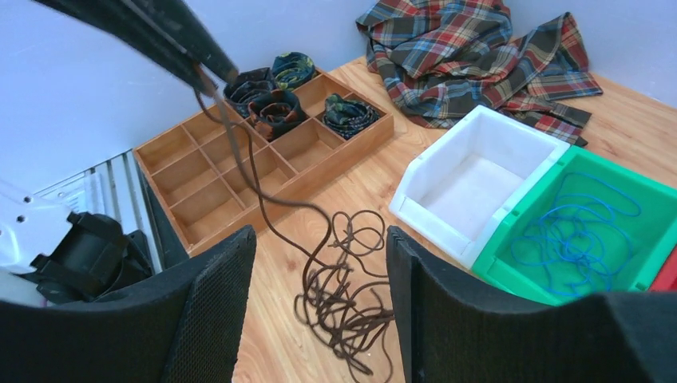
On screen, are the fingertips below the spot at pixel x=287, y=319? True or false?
False.

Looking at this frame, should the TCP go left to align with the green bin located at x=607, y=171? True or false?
false

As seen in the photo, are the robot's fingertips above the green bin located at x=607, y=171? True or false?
False.

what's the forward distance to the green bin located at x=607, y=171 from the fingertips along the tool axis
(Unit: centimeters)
In the pointing direction, the distance still to close between the jaws and the green bin located at x=607, y=171 is 17.0 centimeters.

